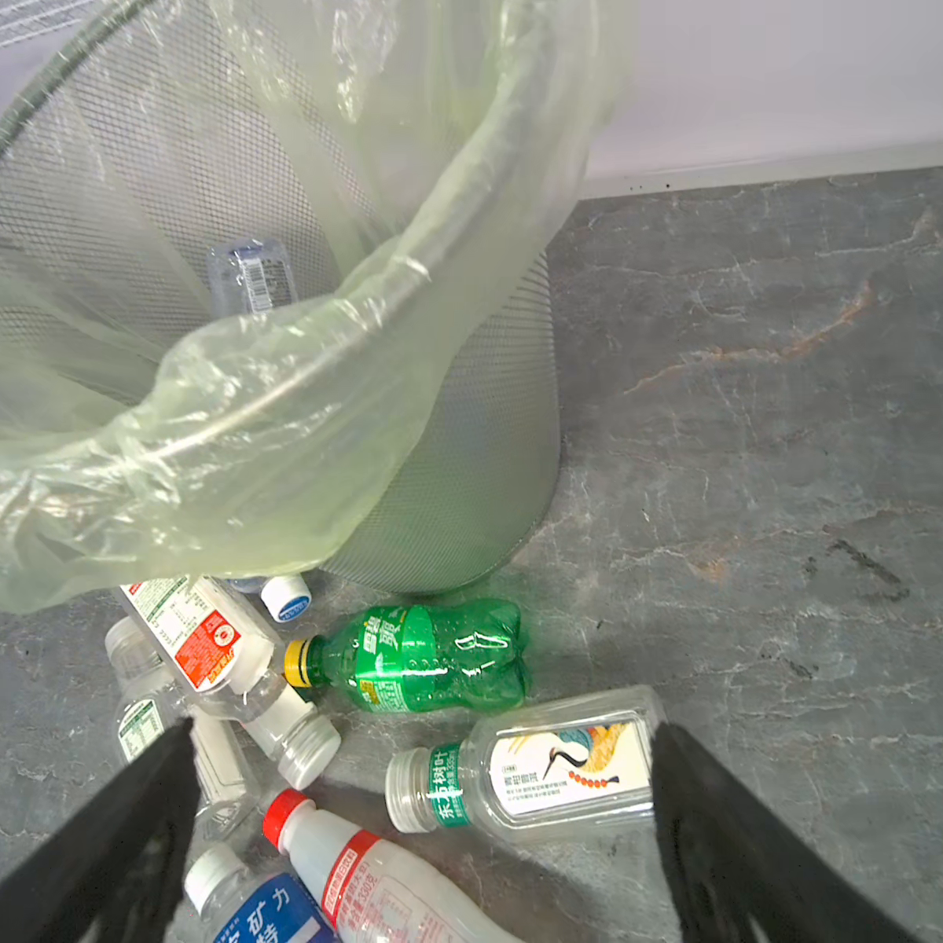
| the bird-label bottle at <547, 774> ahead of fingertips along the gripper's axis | 11cm |
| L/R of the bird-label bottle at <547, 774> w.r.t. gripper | right |
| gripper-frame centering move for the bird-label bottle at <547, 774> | right 6cm and down 17cm |
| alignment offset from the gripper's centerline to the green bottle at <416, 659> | left 1cm and down 16cm |
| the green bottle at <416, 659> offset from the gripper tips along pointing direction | 17cm |
